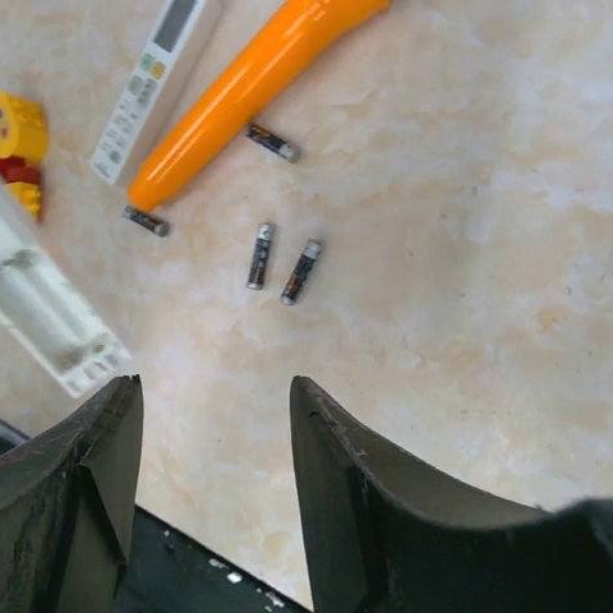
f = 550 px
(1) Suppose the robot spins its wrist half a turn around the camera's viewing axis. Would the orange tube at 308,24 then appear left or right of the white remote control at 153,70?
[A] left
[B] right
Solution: A
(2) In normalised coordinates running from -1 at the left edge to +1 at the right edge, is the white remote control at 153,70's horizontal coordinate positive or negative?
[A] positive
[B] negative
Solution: B
